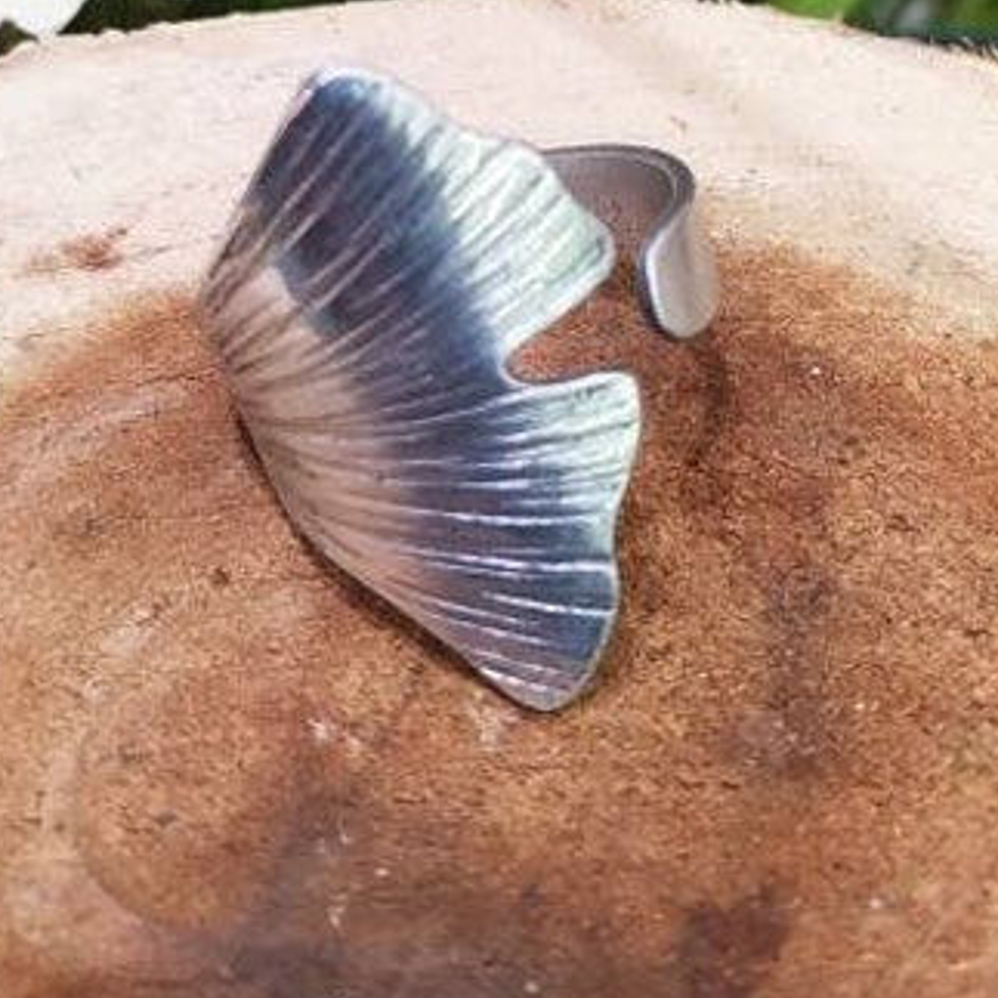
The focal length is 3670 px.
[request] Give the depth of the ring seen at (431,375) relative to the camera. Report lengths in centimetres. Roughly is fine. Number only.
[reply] 18
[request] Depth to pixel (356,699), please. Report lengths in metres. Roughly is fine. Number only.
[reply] 0.18
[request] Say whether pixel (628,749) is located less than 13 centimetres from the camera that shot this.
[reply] No
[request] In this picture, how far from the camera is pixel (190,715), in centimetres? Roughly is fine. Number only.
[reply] 18
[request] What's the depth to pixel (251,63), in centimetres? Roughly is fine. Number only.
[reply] 21
